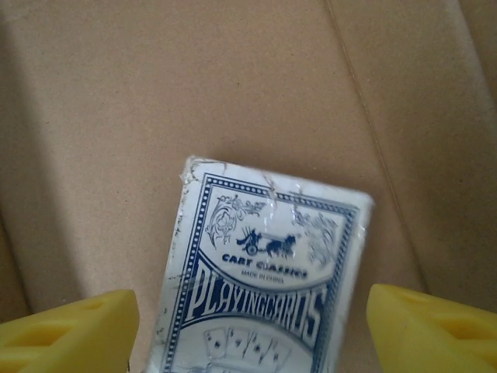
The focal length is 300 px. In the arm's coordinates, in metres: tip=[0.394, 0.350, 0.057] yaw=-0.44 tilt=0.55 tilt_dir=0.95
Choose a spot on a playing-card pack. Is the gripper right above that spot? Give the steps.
Playing-card pack: pixel (264, 256)
Where the gripper would land: (250, 295)
Error right in the image ≈ 0.005 m
Error up in the image ≈ 0.013 m
Image right, in the arm's axes = (cos(yaw), sin(yaw)) = (cos(-0.44), sin(-0.44)) = (0.905, -0.426)
Image up, in the arm's axes = (-sin(yaw), cos(yaw)) = (0.426, 0.905)
Move = error right × image right + error up × image up = 0.005 × (0.905, -0.426) + 0.013 × (0.426, 0.905) = (0.010, 0.010) m
Target = tip + move = (0.394, 0.350) + (0.010, 0.010) = (0.404, 0.360) m
Length of the move = √(0.010² + 0.010²) = 0.014 m
Lined up (within 0.02 m)? 0.014 < 0.02, so yes
